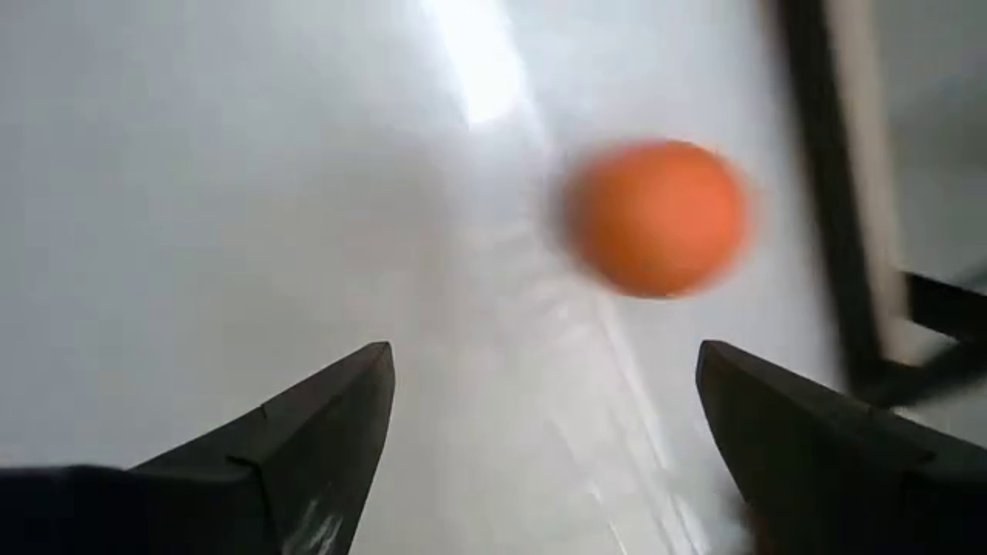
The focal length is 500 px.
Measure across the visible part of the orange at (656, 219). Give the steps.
Physical size ≈ 8.6 cm
Endpoints: (570, 228), (746, 210)
Apparent size = sqrt((746 - 570)^2 + (228 - 210)^2) = 177 px
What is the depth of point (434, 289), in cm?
26.5
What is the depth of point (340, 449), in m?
0.079
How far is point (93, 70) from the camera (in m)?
0.214
